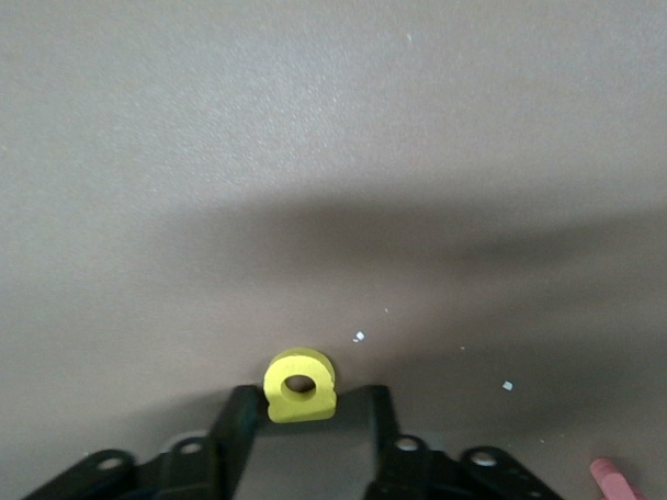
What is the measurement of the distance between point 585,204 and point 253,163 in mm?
113

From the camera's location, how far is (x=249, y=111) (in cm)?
13.8

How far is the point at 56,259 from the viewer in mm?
147

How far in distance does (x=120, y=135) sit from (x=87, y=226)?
0.109 feet

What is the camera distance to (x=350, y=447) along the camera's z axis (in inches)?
6.28

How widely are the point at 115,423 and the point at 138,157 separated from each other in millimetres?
99

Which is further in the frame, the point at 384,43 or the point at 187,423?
the point at 187,423

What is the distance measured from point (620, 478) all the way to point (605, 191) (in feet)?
0.35

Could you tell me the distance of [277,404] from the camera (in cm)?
14.9

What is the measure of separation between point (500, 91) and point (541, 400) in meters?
0.11

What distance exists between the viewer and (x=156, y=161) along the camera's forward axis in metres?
0.14

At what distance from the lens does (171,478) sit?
0.10m

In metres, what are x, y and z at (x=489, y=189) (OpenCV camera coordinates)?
(0.053, -0.020, 0.142)

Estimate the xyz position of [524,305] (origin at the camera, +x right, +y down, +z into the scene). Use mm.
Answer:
(68, 20, 150)

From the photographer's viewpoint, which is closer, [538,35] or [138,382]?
[538,35]

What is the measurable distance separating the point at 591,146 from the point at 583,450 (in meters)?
0.11

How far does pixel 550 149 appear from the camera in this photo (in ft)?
0.46

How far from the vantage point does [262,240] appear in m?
0.15

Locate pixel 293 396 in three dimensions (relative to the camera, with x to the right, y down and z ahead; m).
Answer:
(-0.014, 0.052, 0.151)

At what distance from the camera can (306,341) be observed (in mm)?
152
